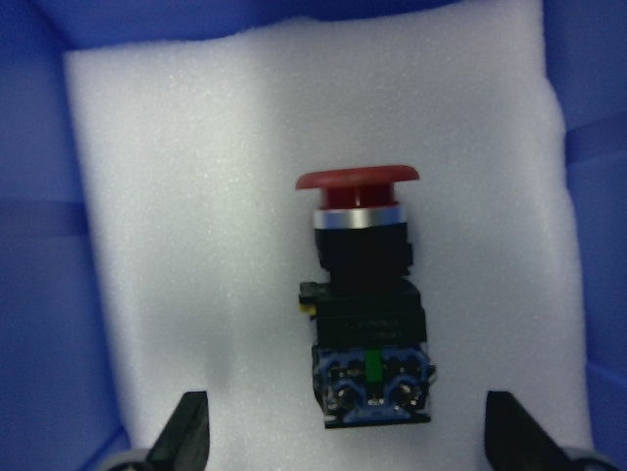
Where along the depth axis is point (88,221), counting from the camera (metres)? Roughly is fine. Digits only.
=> 0.16
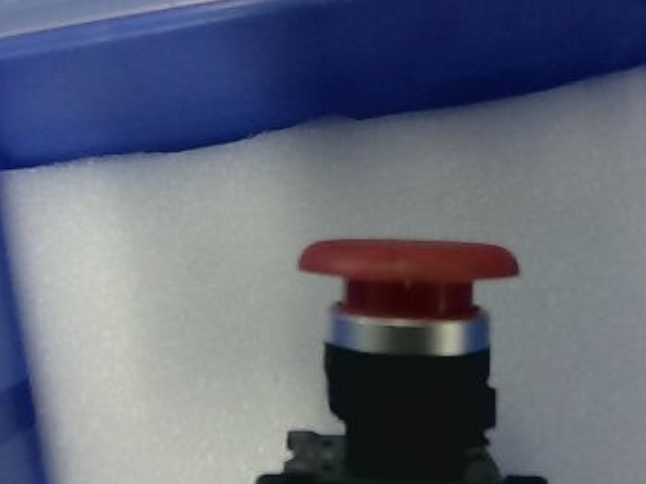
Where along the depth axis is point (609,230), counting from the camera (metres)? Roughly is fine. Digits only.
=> 0.22
